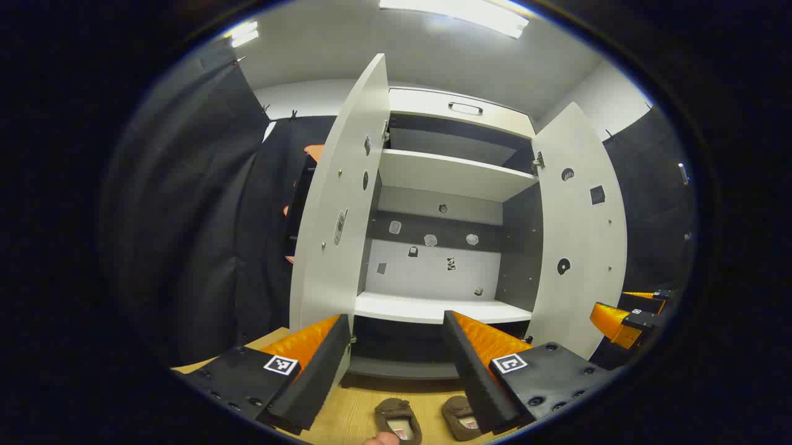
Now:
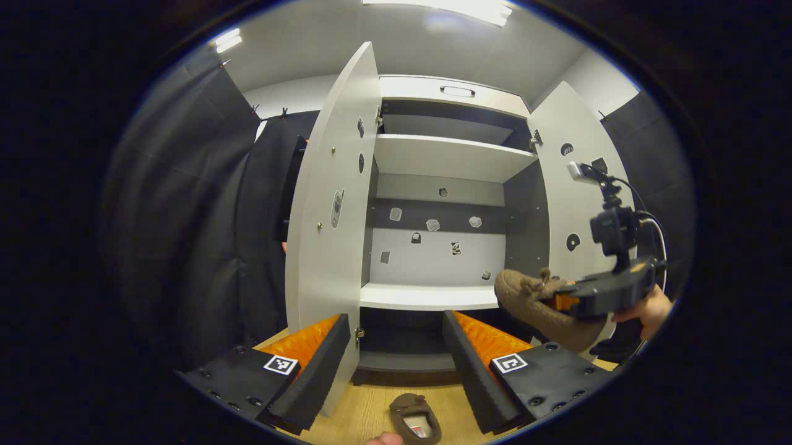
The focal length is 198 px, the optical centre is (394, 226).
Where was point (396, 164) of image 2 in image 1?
[399, 179]
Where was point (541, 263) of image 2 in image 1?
[532, 284]
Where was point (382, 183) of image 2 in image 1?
[384, 196]
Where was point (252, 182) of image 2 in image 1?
[257, 183]
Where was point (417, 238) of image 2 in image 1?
[414, 252]
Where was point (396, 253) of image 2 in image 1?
[392, 264]
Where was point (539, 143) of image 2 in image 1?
[541, 166]
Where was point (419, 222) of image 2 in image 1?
[417, 237]
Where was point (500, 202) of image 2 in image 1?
[498, 221]
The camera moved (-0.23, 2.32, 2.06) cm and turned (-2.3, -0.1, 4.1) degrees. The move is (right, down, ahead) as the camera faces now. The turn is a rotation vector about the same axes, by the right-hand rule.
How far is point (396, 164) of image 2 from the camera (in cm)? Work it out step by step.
In image 1: (399, 179)
Lens distortion: too large to triangulate
Depth ≈ 67.7 cm
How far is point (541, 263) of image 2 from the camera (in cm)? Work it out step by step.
In image 1: (532, 284)
Lens distortion: too large to triangulate
Depth ≈ 43.0 cm
